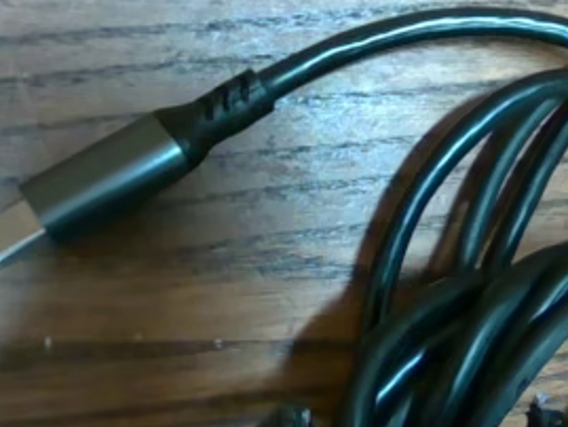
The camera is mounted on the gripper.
(1) I'd like the distance from the camera to point x=564, y=5.
Solution: roughly 11.6 cm
(2) i need the depth for point x=556, y=172
Solution: roughly 11.8 cm
(3) Pick the farther one: point x=210, y=368 or point x=499, y=318.
Solution: point x=210, y=368
